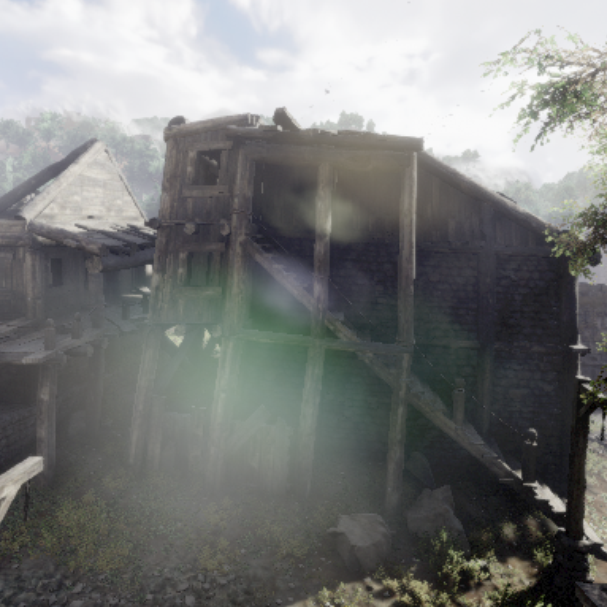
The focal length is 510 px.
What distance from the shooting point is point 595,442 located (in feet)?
69.2

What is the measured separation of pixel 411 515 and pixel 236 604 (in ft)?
15.8

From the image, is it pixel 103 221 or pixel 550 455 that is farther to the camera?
pixel 103 221

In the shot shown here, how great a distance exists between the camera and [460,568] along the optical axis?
1232 centimetres

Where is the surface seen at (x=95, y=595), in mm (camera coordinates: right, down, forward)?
(-4155, 5781, 11028)

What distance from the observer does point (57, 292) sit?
17.1 m

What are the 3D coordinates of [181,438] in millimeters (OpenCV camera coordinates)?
(-3329, 3616, 14521)

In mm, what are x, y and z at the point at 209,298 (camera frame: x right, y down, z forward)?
(-2549, -191, 14058)

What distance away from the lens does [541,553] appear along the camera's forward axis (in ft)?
42.1

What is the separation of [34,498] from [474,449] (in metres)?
11.2

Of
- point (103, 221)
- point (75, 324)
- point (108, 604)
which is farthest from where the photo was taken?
point (103, 221)

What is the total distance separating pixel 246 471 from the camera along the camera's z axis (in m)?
14.3

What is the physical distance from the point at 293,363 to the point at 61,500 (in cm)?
702

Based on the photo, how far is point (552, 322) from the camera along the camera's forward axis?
15212mm

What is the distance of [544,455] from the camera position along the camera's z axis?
15.6 m

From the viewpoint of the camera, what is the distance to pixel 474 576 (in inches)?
479

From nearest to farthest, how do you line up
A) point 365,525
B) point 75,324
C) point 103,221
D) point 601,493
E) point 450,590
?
point 450,590
point 365,525
point 75,324
point 601,493
point 103,221

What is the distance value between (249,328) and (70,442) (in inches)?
249

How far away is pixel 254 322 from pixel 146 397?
12.2 feet

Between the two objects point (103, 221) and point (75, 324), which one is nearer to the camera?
point (75, 324)

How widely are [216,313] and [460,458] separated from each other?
8527 mm

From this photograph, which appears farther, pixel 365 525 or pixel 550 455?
pixel 550 455

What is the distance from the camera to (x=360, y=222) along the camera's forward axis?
51.0ft
